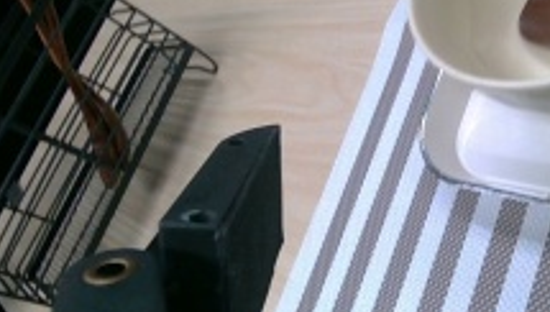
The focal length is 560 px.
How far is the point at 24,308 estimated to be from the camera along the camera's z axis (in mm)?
529

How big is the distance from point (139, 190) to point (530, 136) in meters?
0.324

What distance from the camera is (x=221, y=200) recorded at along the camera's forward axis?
0.078 meters

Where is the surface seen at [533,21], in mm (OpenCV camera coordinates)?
(104, -54, 210)

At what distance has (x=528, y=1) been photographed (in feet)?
0.704

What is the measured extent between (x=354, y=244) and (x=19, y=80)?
1.093 meters

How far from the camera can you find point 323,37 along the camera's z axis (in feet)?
1.176

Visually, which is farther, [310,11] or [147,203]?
[147,203]

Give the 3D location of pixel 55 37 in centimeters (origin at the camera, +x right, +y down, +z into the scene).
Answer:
(-14.0, -7.8, 38.4)

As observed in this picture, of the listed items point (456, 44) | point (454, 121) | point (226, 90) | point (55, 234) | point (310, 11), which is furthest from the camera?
point (55, 234)

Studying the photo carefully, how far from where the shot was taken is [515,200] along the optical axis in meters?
0.211

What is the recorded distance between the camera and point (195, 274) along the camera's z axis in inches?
2.94

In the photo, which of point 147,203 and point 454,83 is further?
point 147,203

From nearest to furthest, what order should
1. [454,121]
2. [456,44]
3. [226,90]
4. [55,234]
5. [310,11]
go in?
[456,44], [454,121], [310,11], [226,90], [55,234]

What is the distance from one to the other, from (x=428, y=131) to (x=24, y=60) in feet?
3.674

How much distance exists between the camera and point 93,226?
484mm

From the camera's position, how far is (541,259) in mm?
195

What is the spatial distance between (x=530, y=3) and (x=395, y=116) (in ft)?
0.300

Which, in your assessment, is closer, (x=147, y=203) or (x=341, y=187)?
(x=341, y=187)

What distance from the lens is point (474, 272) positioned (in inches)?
8.43

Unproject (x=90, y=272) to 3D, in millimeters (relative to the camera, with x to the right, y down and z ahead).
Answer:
(-22, 14, 72)

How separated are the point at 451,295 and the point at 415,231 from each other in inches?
1.38
